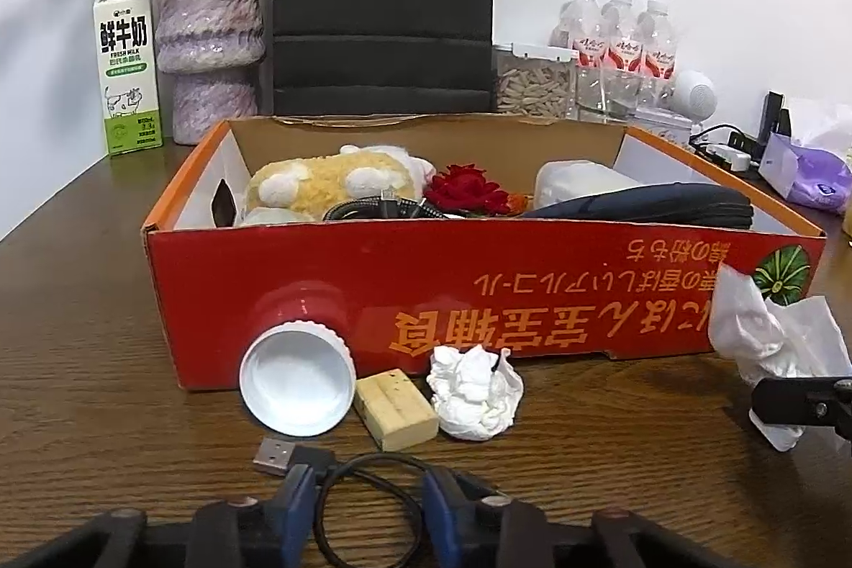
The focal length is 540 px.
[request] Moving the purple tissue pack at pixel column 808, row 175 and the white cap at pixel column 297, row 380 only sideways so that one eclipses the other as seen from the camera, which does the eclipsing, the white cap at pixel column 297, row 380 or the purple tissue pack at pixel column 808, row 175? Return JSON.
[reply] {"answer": "the white cap"}
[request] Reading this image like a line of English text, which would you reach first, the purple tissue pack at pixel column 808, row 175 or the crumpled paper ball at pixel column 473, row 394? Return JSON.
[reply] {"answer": "the crumpled paper ball"}
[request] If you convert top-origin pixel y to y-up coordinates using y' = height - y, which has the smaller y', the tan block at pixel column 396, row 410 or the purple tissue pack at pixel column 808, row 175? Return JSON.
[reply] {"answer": "the tan block"}
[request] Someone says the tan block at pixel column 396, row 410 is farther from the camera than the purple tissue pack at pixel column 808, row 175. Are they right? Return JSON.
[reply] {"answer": "no"}
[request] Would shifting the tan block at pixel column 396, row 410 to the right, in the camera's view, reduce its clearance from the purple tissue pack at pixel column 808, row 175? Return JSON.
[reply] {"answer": "yes"}
